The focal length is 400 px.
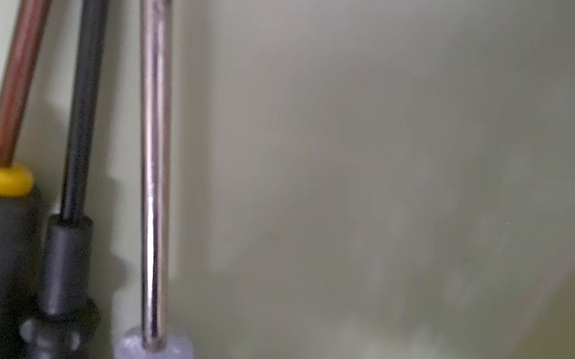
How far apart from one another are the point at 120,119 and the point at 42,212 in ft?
0.080

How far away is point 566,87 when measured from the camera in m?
0.088

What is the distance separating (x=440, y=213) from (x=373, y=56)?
32 millimetres

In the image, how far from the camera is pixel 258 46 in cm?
7.3

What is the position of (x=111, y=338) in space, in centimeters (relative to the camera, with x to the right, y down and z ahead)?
(-3.9, 3.3, 8.1)

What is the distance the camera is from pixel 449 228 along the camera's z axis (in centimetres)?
9.2

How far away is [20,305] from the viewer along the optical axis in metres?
0.066

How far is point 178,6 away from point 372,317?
2.77 inches

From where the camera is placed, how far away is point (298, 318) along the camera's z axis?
0.090 meters

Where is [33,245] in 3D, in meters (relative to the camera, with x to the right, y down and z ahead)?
(-0.049, 0.012, 0.068)

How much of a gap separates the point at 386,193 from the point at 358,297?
0.071 ft

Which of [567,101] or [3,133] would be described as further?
[567,101]

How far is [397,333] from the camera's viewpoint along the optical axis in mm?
97

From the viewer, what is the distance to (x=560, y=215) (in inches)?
3.77

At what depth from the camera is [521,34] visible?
0.084m

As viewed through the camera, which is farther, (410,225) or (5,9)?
(410,225)

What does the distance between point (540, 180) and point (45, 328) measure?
9.7 cm

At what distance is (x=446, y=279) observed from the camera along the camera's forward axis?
9.5cm

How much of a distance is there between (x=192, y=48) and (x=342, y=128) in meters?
0.030

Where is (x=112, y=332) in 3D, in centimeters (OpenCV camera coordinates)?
(-3.8, 3.2, 8.1)
